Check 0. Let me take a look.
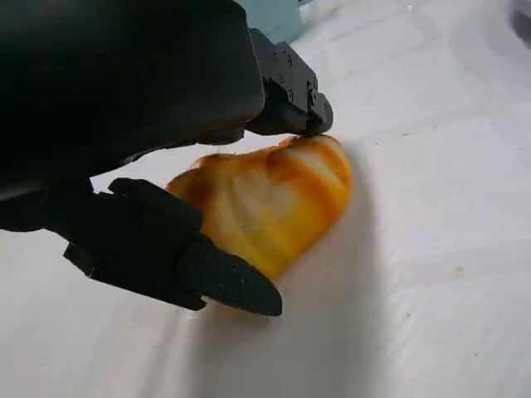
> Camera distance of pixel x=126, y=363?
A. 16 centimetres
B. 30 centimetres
A
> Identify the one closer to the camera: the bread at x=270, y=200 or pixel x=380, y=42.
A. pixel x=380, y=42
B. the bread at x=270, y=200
B
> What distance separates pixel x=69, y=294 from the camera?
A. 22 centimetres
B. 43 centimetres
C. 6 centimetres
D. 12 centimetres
A
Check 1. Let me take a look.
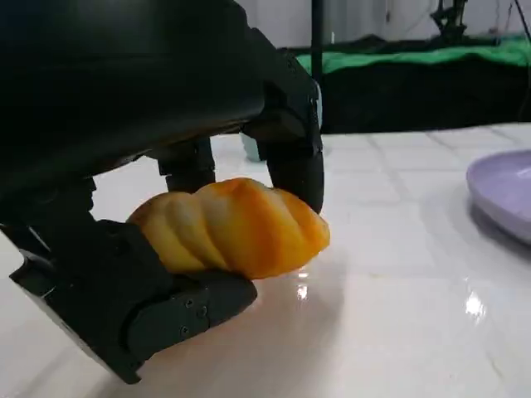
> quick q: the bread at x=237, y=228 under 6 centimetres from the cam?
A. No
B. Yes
A
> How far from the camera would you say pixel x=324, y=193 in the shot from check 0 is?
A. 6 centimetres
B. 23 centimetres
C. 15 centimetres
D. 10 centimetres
C
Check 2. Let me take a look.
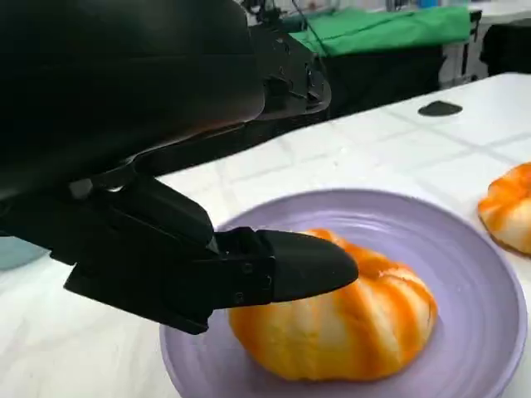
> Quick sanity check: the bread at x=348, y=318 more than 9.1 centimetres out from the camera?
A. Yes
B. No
A
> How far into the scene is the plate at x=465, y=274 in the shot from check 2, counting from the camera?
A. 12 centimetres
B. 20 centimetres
B
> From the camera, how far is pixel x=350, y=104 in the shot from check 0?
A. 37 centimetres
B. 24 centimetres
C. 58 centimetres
B
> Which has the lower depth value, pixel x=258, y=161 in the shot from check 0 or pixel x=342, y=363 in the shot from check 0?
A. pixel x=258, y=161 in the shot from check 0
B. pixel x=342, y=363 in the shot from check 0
B
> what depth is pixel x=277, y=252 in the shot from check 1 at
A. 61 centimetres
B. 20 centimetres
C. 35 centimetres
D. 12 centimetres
D
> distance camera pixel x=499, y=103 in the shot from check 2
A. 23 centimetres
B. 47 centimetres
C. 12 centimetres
B
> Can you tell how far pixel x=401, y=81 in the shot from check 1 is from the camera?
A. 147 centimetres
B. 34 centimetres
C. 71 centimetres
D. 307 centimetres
C
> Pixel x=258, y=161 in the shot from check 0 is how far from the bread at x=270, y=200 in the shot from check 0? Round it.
2 centimetres.
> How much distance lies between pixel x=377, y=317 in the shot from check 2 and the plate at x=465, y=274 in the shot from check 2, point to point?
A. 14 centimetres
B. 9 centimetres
B
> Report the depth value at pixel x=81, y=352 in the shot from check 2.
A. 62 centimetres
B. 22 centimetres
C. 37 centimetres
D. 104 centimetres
B
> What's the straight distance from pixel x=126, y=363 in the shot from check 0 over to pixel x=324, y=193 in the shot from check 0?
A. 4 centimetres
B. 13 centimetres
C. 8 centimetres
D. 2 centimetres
B
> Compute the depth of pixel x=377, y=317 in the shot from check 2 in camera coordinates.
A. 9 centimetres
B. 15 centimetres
B
